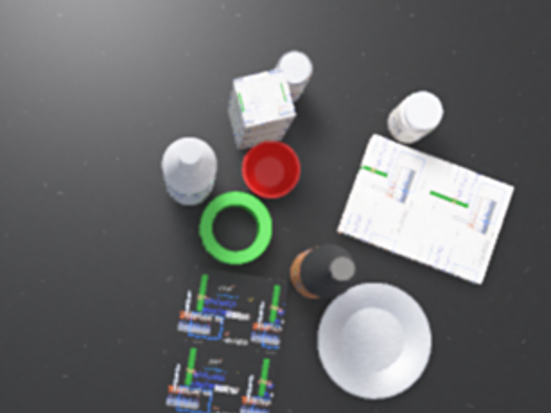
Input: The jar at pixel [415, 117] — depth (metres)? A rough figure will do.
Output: 1.4 meters
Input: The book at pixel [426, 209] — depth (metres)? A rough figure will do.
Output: 1.5 meters
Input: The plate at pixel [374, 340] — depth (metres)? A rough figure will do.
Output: 1.5 meters
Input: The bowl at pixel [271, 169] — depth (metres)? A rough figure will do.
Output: 1.5 meters
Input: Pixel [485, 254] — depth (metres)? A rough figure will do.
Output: 1.5 meters
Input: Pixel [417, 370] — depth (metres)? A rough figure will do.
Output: 1.5 meters
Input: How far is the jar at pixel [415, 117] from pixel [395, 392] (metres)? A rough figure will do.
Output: 0.4 meters
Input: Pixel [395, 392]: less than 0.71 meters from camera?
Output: no
